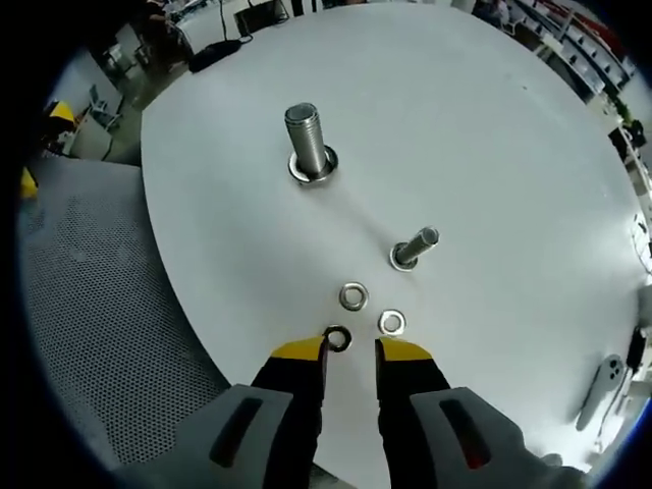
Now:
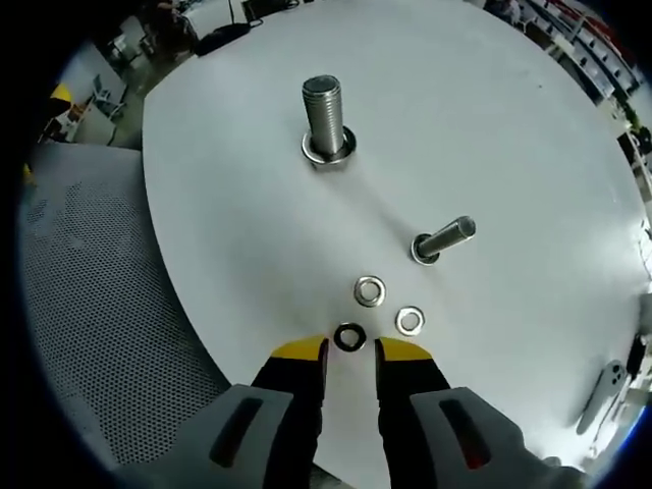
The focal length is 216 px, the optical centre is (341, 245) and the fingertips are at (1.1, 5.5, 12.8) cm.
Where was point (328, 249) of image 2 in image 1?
[315, 259]
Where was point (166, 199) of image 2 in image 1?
[166, 213]
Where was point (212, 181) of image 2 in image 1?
[208, 197]
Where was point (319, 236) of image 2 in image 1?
[306, 248]
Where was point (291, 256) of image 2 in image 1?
[282, 266]
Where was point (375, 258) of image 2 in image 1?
[358, 266]
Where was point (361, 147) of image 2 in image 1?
[343, 163]
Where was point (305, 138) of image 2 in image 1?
[291, 157]
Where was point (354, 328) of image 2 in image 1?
[341, 330]
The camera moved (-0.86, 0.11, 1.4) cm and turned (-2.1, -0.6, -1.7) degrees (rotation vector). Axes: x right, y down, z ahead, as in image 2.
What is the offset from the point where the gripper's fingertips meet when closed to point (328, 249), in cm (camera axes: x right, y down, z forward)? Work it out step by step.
Match in image 1: (315, 259)
Lens distortion: small
Corrected for the turn = (315, 259) rotated by (2.1, 0.6, 1.7) degrees = (317, 250)
Shift in x = 317 − 328 = -11 px
Pixels from centre = 317 − 341 = -24 px
Depth = (focal length × move right − pixels from centre × move ahead) / shift = (216 × (-0.86) − (-24) × 1.4) / (-11) = (-185.76 − (-33.6)) / (-11) = -152.16 / (-11) = 13.8 cm
Right of the camera = (x − centre x) × depth / focal length = (328 − 341) × 13.8 / 216 = -0.8 cm
Down from the camera = (y − centre y) × depth / focal length = (249 − 245) × 13.8 / 216 = 0.3 cm
From the fingertips = (right, down, depth) − fingertips = (-0.8, 0.3, 13.8) − (1.1, 5.5, 12.8) = (-1.9, -5.2, 1.0) cm
If I closed now, would that point be between the fingertips? no
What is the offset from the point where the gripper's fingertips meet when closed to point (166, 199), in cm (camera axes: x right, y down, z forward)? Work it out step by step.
Match in image 1: (166, 213)
Lens distortion: too large to triangulate
Depth by eye ≈ 15.0 cm
Right of the camera ≈ -16.5 cm
Down from the camera ≈ -4.4 cm
From the fingertips = (right, down, depth) − fingertips = (-16.5, -4.4, 15.0) − (1.1, 5.5, 12.8) = (-17.6, -9.9, 2.2) cm
If I closed now, would that point be between the fingertips? no
